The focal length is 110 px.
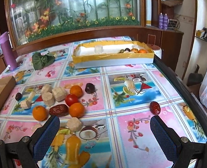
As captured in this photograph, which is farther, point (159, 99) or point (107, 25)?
point (107, 25)

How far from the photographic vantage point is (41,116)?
202mm

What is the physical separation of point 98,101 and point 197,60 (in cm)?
134.7

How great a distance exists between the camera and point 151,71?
337 mm

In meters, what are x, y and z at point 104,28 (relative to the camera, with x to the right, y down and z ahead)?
(0.016, -0.661, 1.196)

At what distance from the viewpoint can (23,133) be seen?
180mm

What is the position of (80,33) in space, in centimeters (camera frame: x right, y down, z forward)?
(-27.5, -60.1, 119.7)

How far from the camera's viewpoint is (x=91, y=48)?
509 millimetres

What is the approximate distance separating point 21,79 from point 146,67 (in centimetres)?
50.0

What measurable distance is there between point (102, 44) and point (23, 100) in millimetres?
415

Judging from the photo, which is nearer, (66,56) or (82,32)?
(66,56)

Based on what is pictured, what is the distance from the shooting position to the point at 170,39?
1176 millimetres

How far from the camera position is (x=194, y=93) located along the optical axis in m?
0.742

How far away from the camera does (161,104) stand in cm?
22.5

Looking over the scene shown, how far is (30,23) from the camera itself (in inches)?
41.55

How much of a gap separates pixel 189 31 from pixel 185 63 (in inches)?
18.81
